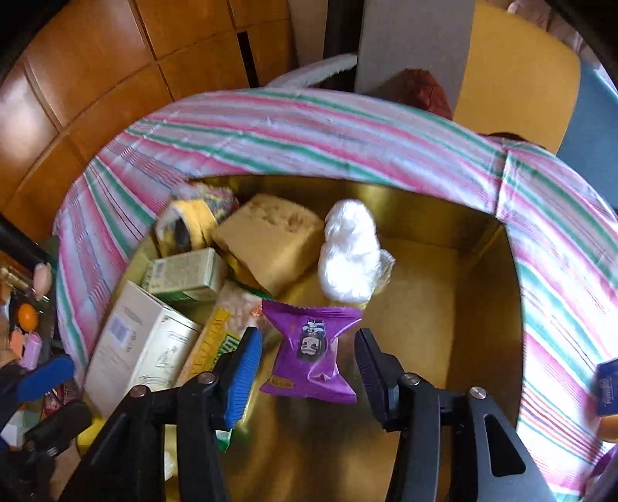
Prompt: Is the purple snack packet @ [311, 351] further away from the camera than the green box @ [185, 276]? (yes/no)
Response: no

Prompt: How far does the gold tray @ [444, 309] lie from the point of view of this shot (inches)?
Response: about 6.2 inches

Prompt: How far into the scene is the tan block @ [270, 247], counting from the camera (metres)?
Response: about 0.148 metres

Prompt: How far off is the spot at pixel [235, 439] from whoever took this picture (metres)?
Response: about 0.130 metres

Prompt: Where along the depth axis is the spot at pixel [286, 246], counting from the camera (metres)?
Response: about 0.148 metres

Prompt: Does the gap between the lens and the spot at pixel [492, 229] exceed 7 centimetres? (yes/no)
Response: yes

